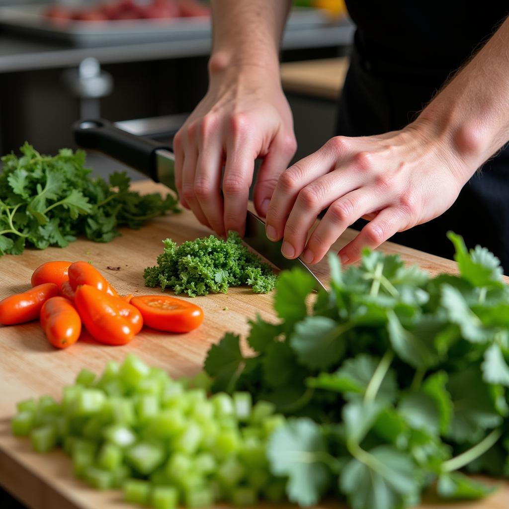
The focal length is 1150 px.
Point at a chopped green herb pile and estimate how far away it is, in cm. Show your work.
Pixel: (210, 267)
Endpoints: (146, 268), (271, 268)
Size in pixels = 271 − 146 = 125 px
Physical size ≈ 9.2 cm
Distance from the camera = focal length × physical size ÷ size in pixels = 1150 × 9.2 ÷ 125 = 84.6 cm
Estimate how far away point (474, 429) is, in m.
0.627
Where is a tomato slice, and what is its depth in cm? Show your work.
Pixel: (168, 313)
Endpoints: (129, 303), (203, 320)
Size in pixels = √((203 − 129)² + (320 − 303)²) = 76 px
Physical size ≈ 5.1 cm
Distance from the camera = focal length × physical size ÷ size in pixels = 1150 × 5.1 ÷ 76 = 77.2 cm
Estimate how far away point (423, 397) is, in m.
0.619
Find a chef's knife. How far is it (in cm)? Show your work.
Pixel: (165, 174)
Endpoints: (81, 121), (323, 286)
Size in pixels = √((323 − 81)² + (286 − 121)²) = 293 px
Physical size ≈ 25.9 cm
Distance from the camera = focal length × physical size ÷ size in pixels = 1150 × 25.9 ÷ 293 = 101.7 cm
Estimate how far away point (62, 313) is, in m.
0.769
